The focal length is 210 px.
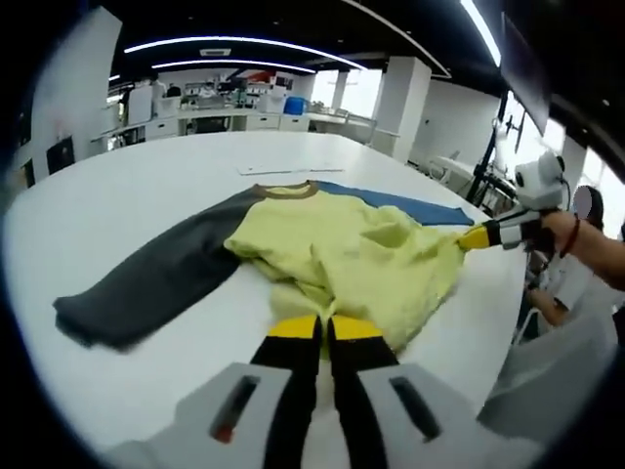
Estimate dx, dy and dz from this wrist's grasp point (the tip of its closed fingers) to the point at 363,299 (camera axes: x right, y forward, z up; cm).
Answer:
(3.8, 3.9, -0.7)

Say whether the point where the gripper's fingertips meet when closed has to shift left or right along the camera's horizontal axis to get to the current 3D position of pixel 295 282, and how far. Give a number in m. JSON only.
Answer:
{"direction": "left", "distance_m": 0.025}

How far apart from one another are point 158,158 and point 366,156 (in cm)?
79.6

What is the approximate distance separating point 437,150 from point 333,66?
4573 millimetres

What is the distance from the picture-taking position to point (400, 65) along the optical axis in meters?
3.28

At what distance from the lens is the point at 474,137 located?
3461mm

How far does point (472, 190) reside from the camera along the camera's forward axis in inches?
31.87

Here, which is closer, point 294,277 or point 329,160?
point 294,277

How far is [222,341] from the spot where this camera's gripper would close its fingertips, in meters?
0.10

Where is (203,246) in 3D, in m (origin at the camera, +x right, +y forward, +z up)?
(-0.145, 0.224, -0.020)

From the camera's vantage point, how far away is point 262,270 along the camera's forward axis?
0.731ft

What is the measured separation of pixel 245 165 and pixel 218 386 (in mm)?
519

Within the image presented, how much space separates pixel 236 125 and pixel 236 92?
364.9 cm

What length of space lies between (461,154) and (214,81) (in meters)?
7.28

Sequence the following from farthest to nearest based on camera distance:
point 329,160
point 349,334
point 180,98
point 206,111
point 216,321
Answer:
point 206,111
point 180,98
point 329,160
point 216,321
point 349,334

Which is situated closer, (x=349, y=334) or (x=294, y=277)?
(x=349, y=334)

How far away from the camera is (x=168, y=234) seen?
0.753ft

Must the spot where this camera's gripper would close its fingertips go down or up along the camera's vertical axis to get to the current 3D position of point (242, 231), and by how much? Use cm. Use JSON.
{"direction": "up", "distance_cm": 4.9}

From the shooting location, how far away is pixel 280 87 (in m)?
2.10

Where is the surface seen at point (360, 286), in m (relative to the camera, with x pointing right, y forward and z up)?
(0.035, 0.175, -0.050)

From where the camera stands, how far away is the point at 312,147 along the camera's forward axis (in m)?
0.79

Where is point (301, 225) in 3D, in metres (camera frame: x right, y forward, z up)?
(-0.030, 0.302, 0.007)

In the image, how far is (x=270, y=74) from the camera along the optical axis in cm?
542.9

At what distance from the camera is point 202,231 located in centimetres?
24.8

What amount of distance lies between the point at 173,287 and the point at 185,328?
0.167ft

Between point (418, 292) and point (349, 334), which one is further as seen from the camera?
point (418, 292)

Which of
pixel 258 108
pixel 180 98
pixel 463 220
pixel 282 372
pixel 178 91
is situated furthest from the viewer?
pixel 178 91
